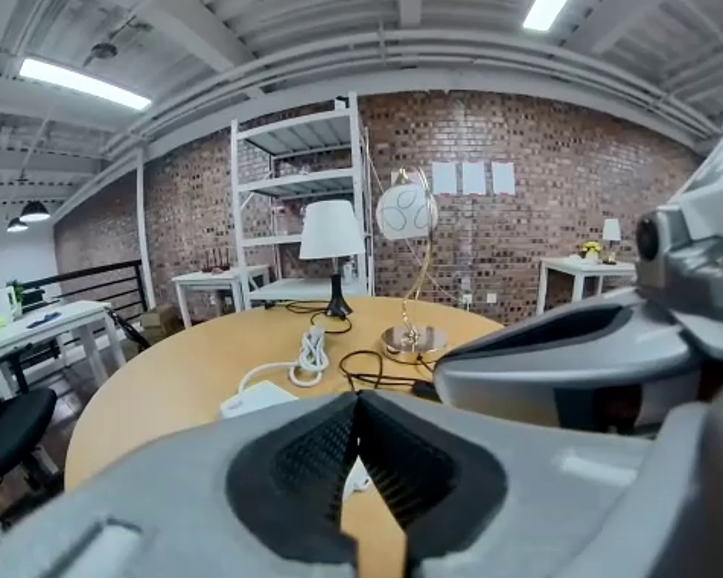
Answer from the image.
Quick one: the strip at pixel (x=261, y=394) or pixel (x=420, y=435), which is farther out from the camera? The strip at pixel (x=261, y=394)
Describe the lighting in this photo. The room is brightly lit, with glowing white light panels on the ceiling.
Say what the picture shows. A wide-angle view past grey gripper parts shows a round wooden table with two lamps and some cables on it, in a room with a brick wall, white shelving and small white tables.
